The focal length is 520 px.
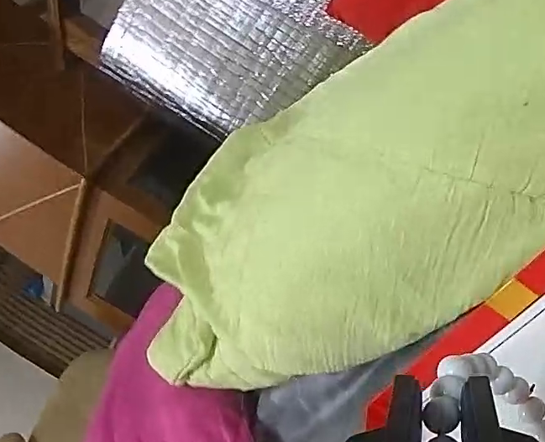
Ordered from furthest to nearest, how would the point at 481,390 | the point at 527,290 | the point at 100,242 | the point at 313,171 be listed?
the point at 100,242 > the point at 313,171 > the point at 527,290 > the point at 481,390

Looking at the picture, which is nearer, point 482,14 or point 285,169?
point 482,14

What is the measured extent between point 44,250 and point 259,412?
744 mm

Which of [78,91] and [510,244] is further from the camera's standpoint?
[78,91]

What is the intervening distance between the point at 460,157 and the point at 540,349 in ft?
0.398

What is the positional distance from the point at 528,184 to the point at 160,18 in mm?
846

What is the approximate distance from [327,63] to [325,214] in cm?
62.9

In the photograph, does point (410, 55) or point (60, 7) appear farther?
point (60, 7)

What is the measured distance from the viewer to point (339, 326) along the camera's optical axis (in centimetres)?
38.8

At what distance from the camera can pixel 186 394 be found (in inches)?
23.64

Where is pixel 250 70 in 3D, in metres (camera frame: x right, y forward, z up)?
(-0.052, 0.962, 0.283)

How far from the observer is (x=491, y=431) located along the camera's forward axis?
0.089m

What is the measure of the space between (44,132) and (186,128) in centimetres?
30.7

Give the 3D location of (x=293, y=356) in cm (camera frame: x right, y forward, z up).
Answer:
(1.5, 41.9, -11.2)

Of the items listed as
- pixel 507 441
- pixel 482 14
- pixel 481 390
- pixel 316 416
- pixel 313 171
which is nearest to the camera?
pixel 507 441

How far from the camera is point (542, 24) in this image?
9.56 inches

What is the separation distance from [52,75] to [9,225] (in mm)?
346

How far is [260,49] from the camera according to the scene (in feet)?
3.055

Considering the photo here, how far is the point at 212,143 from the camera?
1.072 m

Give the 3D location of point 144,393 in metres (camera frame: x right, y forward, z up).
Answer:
(-0.186, 0.664, -0.225)

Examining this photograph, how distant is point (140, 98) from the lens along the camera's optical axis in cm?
106.4

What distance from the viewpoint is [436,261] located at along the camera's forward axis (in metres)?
0.327

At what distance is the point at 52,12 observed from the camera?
1.045 metres
